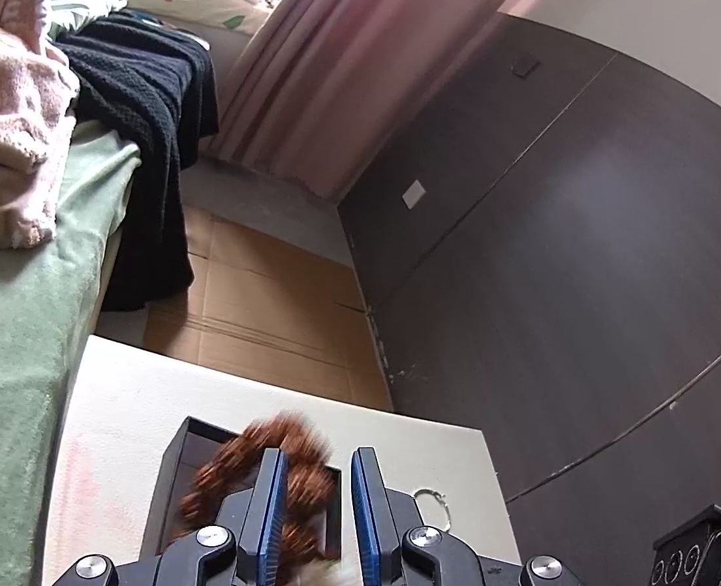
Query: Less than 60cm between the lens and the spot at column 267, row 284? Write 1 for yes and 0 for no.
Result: 0
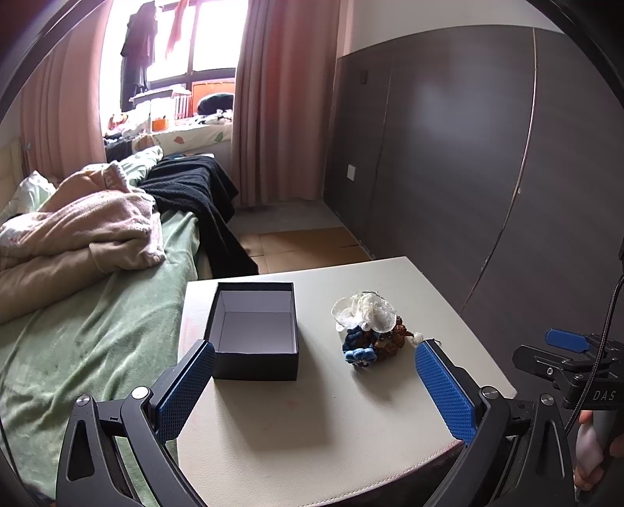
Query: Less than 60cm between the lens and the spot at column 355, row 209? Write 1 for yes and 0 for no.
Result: 0
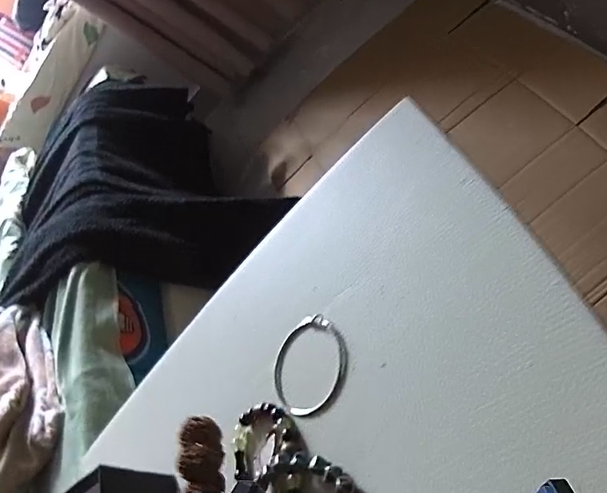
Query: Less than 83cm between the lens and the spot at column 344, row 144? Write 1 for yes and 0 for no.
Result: 0
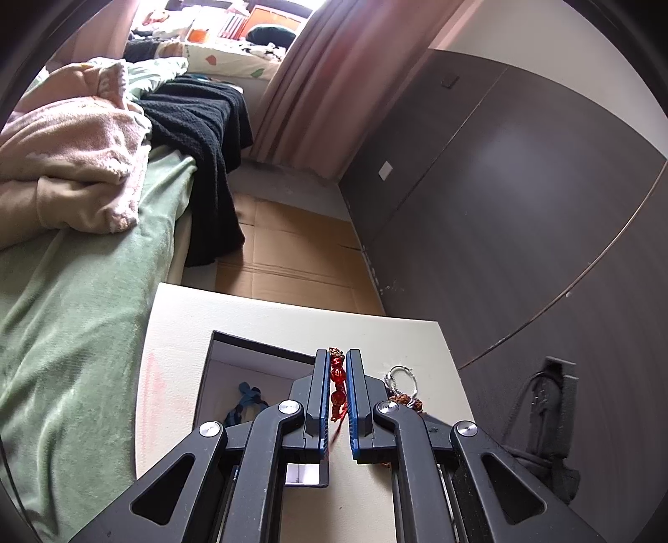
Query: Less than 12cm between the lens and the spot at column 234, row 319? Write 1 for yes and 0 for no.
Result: 0
